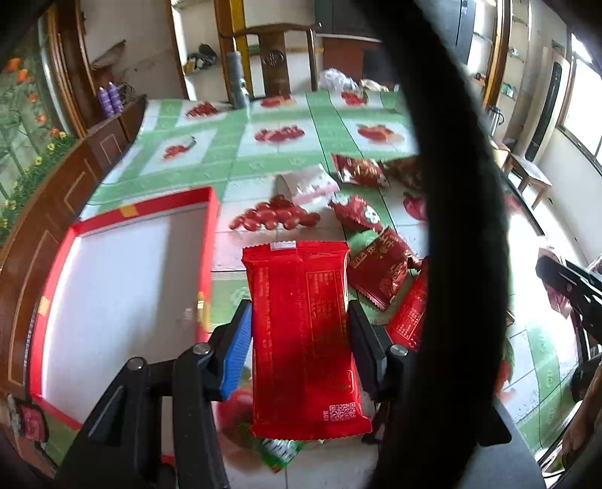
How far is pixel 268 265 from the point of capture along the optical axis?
124 millimetres

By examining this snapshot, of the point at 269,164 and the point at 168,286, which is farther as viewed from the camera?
the point at 269,164

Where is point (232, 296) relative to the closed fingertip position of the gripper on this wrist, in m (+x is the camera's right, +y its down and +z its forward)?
(-0.057, 0.007, 0.061)

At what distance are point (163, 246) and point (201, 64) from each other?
1372 millimetres

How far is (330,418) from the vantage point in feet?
0.277

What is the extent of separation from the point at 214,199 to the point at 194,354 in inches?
7.58

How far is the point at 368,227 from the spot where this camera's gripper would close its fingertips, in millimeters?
103

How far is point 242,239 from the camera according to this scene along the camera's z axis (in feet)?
0.748

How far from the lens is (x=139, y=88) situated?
102.5cm

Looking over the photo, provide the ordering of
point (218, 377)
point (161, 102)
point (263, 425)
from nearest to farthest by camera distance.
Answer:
point (218, 377)
point (263, 425)
point (161, 102)

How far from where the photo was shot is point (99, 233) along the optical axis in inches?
9.27

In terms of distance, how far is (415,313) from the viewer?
0.160m

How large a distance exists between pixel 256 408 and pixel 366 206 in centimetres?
17.9

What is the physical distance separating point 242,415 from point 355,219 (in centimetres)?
18.1

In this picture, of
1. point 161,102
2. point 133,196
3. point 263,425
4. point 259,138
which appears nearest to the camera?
point 263,425

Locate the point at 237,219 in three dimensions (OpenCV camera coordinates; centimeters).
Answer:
(-6.7, -3.2, 24.5)

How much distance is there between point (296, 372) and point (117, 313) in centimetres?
19.5

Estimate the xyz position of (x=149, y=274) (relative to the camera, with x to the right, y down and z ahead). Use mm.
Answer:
(-151, 26, 199)

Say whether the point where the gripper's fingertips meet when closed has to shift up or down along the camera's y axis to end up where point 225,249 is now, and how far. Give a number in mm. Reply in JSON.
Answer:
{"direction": "up", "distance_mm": 34}

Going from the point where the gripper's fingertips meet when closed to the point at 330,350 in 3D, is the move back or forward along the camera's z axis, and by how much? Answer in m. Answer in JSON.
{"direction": "back", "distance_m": 0.030}

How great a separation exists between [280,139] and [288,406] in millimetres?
371

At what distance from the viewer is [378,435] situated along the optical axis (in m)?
0.111

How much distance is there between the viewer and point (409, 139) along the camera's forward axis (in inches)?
14.35

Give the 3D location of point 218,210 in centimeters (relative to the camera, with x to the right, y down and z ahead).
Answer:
(-9.3, -4.4, 25.5)

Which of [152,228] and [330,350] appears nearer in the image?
[330,350]

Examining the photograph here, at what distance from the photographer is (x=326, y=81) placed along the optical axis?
3.775 ft

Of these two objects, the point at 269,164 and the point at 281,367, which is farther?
the point at 269,164
